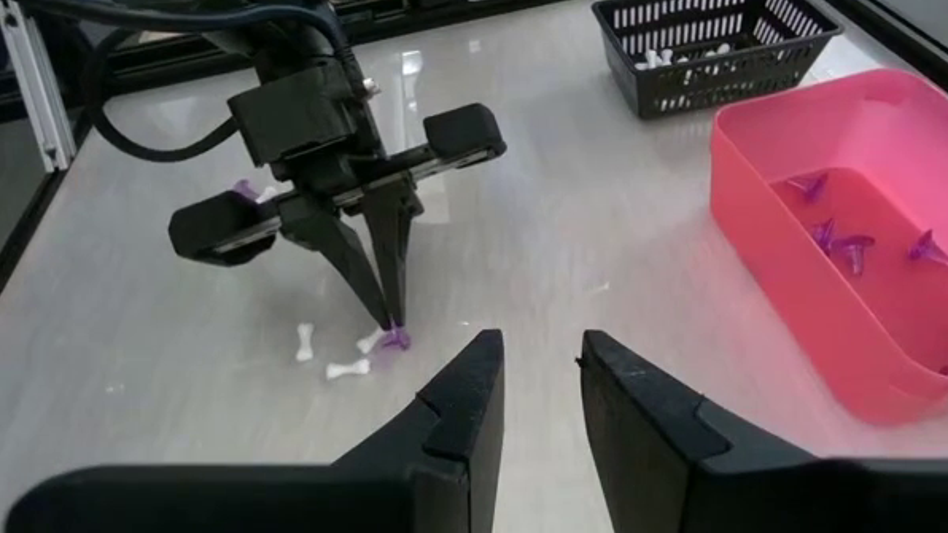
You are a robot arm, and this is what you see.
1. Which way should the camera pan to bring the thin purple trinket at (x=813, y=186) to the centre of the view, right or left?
right
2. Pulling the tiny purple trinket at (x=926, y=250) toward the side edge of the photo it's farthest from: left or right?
left
